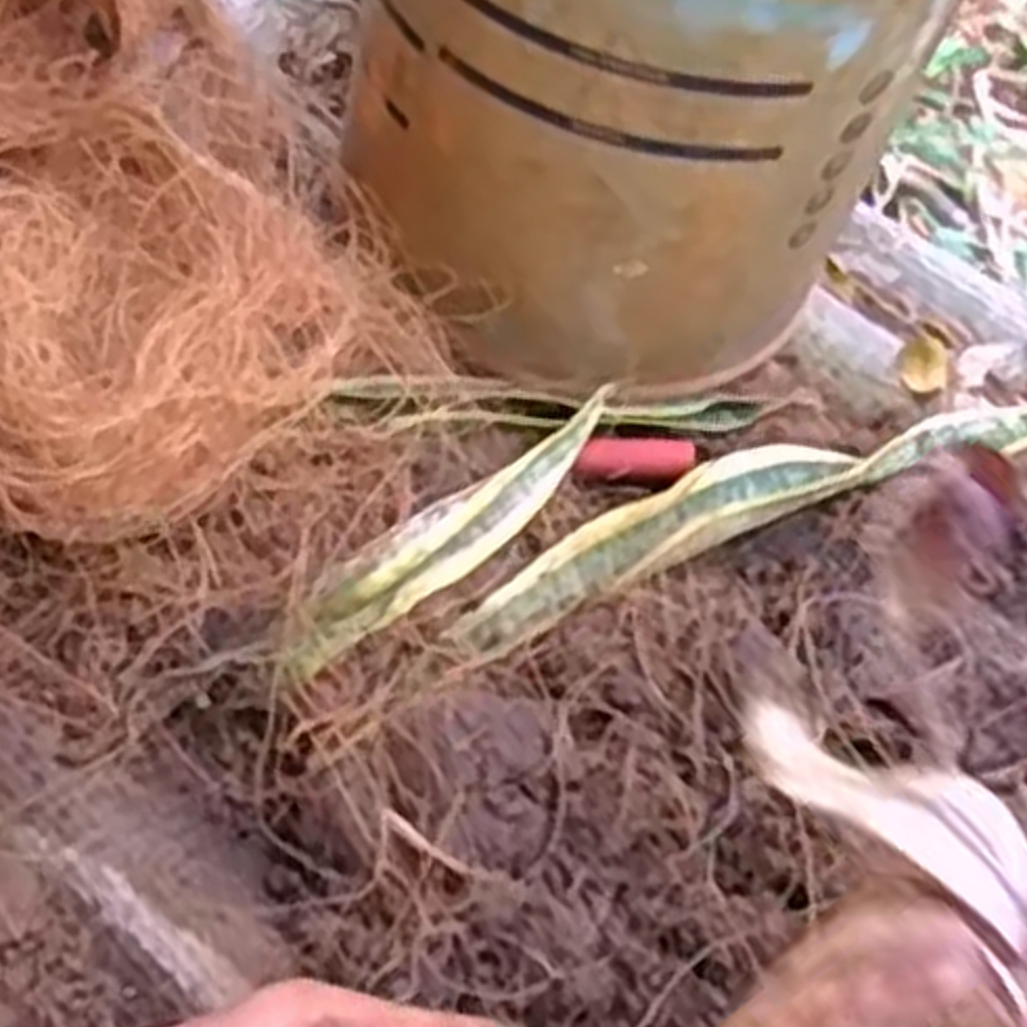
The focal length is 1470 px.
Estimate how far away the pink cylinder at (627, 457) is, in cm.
45.9
